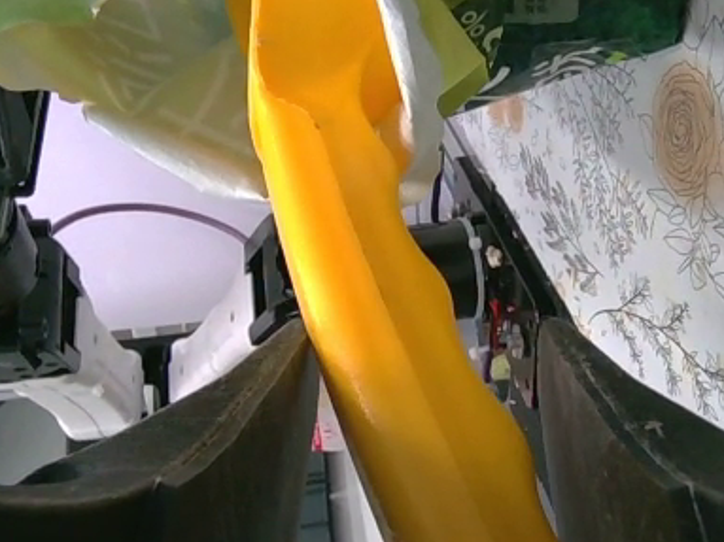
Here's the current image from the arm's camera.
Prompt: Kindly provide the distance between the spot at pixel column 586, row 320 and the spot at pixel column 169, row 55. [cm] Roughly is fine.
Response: My estimate is 19 cm.

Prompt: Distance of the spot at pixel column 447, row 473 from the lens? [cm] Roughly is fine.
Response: 11 cm or so.

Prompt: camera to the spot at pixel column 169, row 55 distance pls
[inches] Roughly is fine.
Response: It's about 8 in away.

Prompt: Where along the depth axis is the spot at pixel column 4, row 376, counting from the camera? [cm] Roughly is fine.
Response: About 41 cm.

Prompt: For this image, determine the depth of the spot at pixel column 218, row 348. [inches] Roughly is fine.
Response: Approximately 20 in.

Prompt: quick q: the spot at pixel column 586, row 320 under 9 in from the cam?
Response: no

